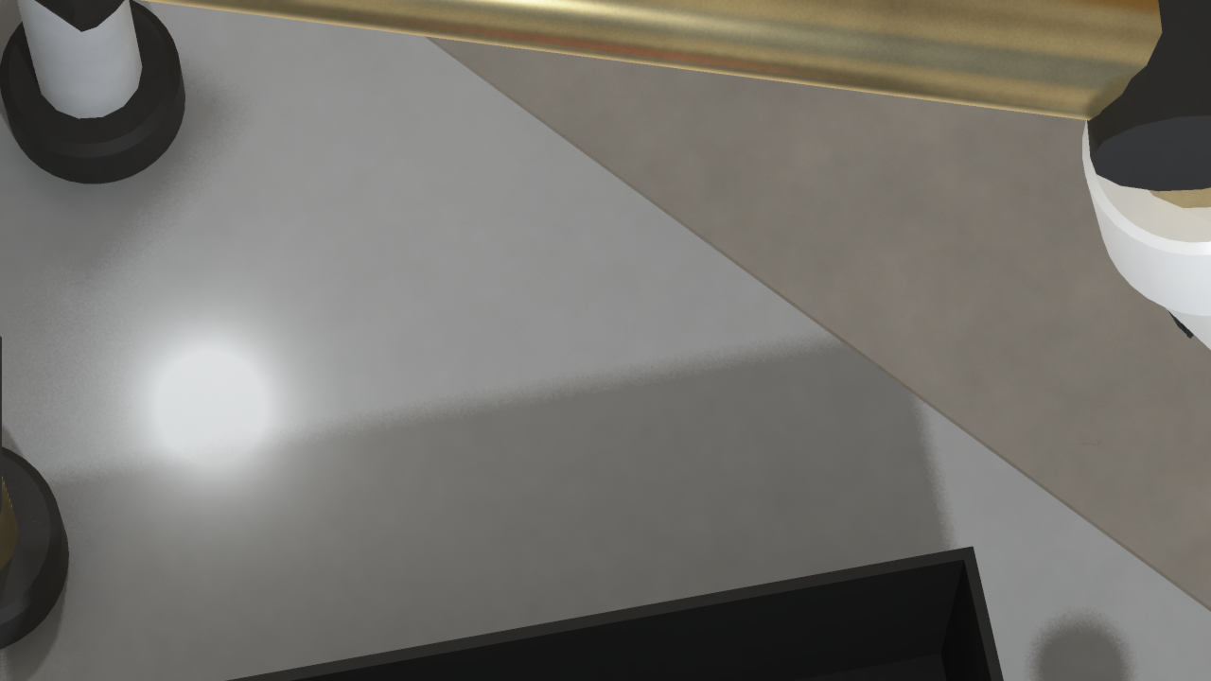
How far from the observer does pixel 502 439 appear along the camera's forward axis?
1.89 m

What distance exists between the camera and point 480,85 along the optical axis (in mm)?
1945

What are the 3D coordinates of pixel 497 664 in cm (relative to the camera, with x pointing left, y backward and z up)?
(3.9, -176.4, -11.6)

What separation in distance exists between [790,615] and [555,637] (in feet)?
0.29

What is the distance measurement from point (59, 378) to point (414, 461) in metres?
0.14

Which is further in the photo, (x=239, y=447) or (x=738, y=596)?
(x=239, y=447)

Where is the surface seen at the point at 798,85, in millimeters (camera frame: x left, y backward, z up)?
(-104, -2658, 137)

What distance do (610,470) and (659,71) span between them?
2.610ft

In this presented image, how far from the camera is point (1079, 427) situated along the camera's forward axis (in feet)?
8.50

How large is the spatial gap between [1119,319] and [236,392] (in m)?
0.83

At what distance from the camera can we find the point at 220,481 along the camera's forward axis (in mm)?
1887

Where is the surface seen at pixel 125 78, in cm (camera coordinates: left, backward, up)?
(18.3, -188.5, 10.0)

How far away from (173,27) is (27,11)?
138 mm

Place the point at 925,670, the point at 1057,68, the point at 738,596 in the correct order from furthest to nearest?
the point at 925,670 → the point at 738,596 → the point at 1057,68

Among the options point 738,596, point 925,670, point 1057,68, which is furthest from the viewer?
point 925,670

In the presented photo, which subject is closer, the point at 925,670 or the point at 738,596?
the point at 738,596

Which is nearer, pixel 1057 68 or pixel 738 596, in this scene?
pixel 1057 68

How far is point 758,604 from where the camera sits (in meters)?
1.76

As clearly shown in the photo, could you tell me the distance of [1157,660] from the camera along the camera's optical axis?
73.42 inches

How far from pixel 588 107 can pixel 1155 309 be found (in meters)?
0.32

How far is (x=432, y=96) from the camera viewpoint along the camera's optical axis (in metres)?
1.94

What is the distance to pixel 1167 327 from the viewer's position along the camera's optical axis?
2.61m

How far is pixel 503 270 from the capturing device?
1918 millimetres
